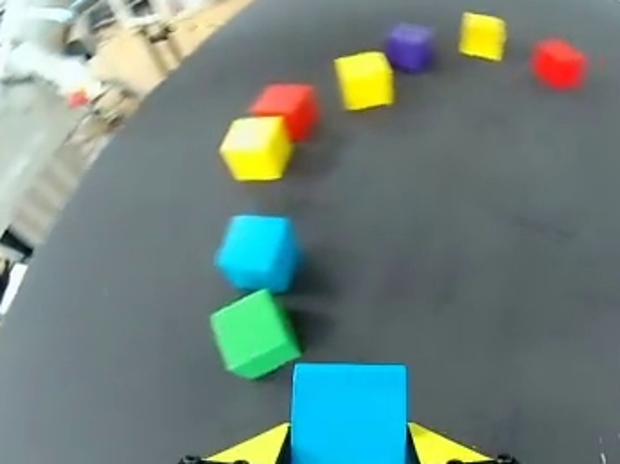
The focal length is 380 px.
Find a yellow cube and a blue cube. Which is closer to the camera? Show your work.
Yellow cube: at (363, 74), depth: about 23.3 cm
Blue cube: at (347, 407), depth: about 9.4 cm
Depths: 9.4 < 23.3
Closer: blue cube
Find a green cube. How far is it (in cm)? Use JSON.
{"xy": [252, 330], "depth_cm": 16.7}
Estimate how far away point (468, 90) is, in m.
0.258
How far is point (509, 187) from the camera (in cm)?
21.9
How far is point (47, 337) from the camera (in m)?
0.212
